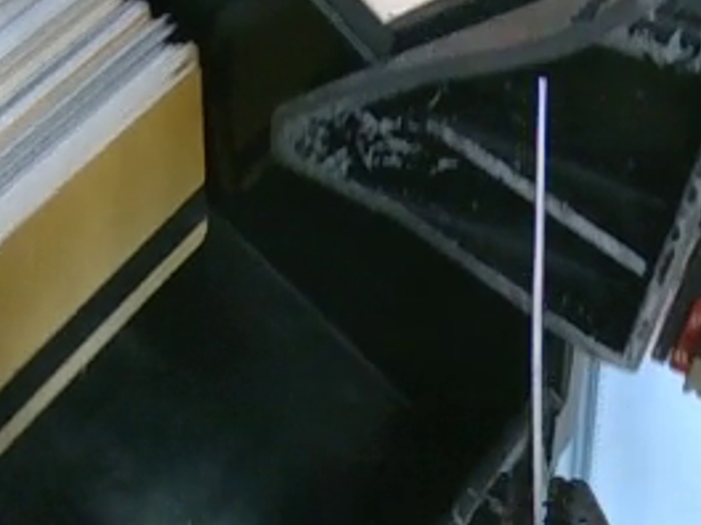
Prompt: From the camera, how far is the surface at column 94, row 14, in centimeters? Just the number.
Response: 21.5

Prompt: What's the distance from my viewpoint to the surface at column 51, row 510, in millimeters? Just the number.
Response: 236

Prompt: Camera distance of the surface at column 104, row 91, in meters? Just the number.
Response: 0.212

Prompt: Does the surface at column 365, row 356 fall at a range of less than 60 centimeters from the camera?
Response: yes

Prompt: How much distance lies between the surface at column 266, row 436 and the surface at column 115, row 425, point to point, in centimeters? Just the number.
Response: 3.4

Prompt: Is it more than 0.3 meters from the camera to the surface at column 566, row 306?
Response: no

